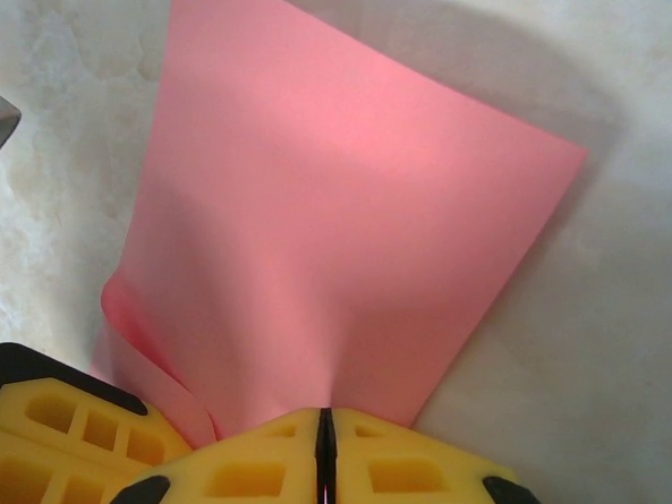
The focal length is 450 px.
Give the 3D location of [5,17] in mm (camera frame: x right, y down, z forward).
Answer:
(-132, -93, 175)

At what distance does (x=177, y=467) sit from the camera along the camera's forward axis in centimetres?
6.5

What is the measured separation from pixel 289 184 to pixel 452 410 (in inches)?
2.18

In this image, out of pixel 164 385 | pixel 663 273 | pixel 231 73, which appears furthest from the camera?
pixel 164 385

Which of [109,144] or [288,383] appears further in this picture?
[109,144]

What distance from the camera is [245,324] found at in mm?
106

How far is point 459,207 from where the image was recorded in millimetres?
76

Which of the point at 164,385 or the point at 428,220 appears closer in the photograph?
the point at 428,220

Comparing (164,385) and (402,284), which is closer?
(402,284)

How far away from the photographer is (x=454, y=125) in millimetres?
76

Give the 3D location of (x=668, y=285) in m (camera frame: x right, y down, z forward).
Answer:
(0.046, 0.005, 0.061)

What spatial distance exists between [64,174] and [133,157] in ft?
0.15

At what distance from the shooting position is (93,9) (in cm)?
13.8

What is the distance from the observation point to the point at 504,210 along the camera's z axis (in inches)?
2.87

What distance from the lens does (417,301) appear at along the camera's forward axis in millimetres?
81

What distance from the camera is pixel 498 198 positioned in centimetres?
7.3

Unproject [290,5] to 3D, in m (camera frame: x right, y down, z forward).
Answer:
(-0.010, -0.052, 0.094)

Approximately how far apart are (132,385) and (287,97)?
0.10 m

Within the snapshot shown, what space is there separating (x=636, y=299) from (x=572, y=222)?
14 millimetres

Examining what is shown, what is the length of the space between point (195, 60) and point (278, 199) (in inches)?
1.77

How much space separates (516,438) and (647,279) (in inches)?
1.28

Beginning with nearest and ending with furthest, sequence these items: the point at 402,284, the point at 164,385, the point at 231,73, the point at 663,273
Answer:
the point at 663,273 → the point at 402,284 → the point at 231,73 → the point at 164,385

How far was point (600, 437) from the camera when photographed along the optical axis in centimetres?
6.7
